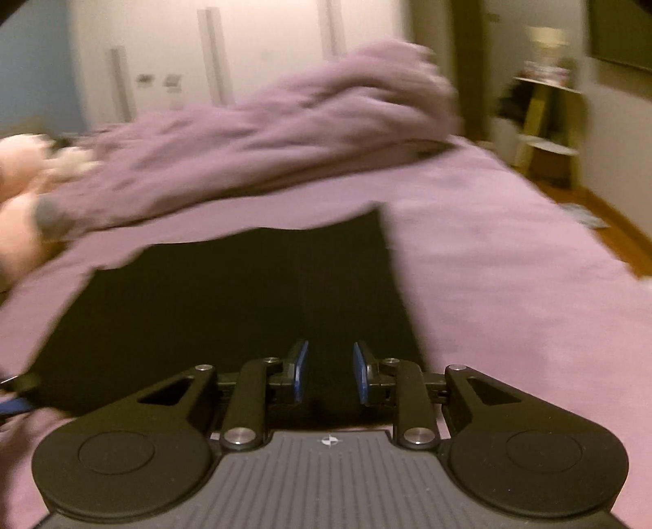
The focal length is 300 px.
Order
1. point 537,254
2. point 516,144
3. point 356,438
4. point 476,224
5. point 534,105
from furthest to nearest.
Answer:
point 516,144, point 534,105, point 476,224, point 537,254, point 356,438

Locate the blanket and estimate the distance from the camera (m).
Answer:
(265,134), 0.555 m

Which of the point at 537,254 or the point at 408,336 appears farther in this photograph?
the point at 537,254

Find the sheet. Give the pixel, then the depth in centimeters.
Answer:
(509, 285), 26.1 centimeters

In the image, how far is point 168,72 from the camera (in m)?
1.534

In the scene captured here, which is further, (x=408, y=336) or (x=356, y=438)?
(x=408, y=336)

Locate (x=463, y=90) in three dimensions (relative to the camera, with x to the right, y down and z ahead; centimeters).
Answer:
(148.2, -206.0, 268.6)

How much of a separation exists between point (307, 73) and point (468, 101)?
9.704ft

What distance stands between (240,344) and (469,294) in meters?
0.209

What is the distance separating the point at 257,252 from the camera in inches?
13.61

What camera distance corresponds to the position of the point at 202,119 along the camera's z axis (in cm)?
64.4

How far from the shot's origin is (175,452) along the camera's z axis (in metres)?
0.047

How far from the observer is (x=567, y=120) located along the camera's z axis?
4.244ft

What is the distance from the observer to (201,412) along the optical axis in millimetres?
70

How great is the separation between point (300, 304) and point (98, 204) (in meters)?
0.611

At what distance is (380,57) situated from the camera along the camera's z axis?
0.479 metres

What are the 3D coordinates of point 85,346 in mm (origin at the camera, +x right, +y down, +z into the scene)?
(-274, 79, 251)

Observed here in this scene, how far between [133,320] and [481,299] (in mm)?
355

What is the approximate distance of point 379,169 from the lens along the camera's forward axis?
1.788 ft
